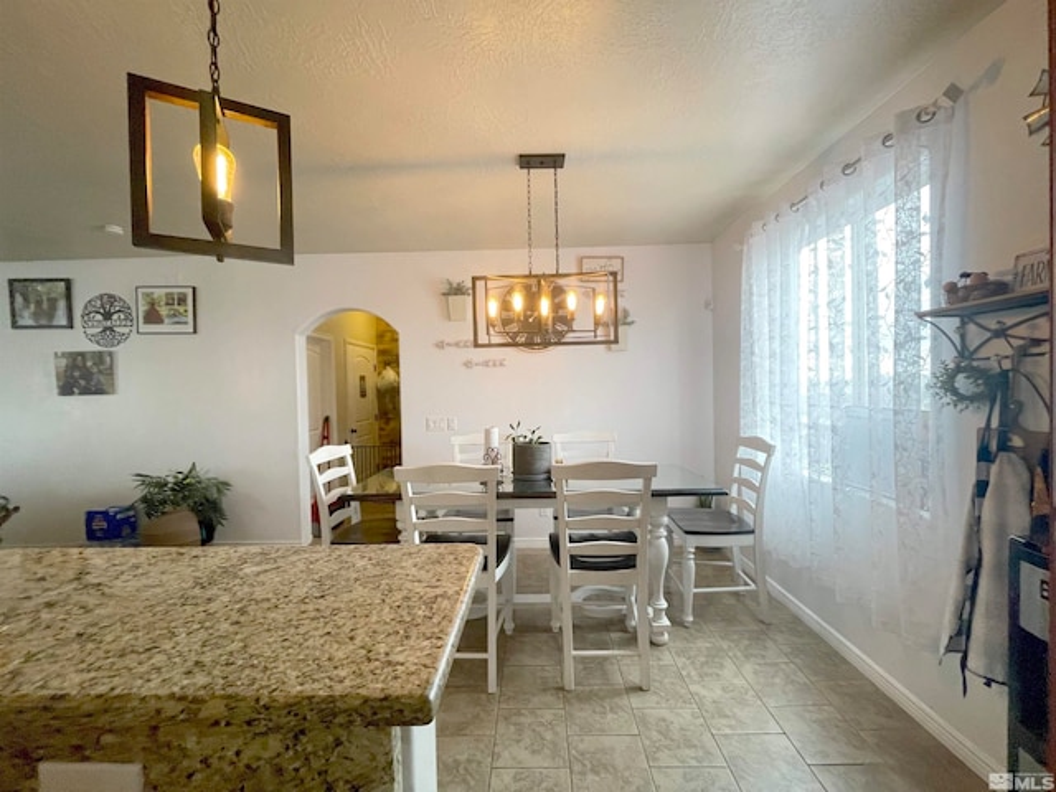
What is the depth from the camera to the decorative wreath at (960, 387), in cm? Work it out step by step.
Edge pixels: (929, 383), (998, 383)
Actual size parallel to the image plane ≈ 22.8 cm
Size in the image = 998 - 929 = 69 px
Focal length ≈ 440 px
Depth = focal length · actual size / size in the image = 440 · 22.8 / 69 = 145.4 cm
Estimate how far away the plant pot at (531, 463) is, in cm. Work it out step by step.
Edge pixels: (531, 442), (531, 481)
Actual size parallel to the image plane ≈ 22.6 cm
Size in the image = 481 - 442 = 39 px
Depth = focal length · actual size / size in the image = 440 · 22.6 / 39 = 255.0 cm
